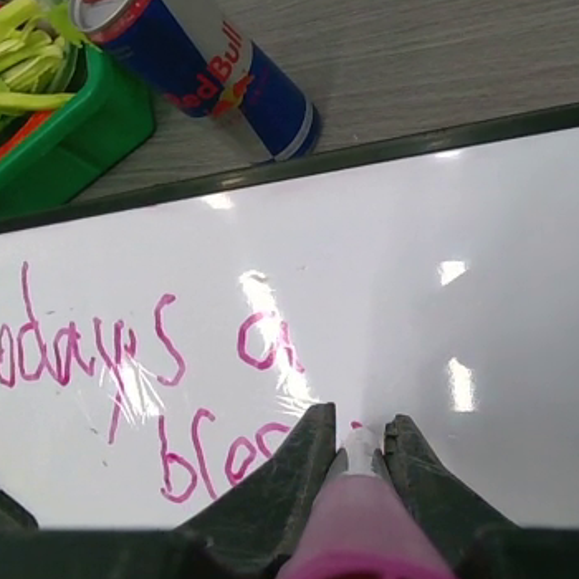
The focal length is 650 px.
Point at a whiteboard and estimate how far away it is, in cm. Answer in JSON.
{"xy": [488, 291], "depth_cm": 17.3}
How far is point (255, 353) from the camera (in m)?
0.21
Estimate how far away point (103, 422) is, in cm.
24.0
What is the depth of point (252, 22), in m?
0.44
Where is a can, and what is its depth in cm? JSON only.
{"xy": [139, 9], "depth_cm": 27.2}
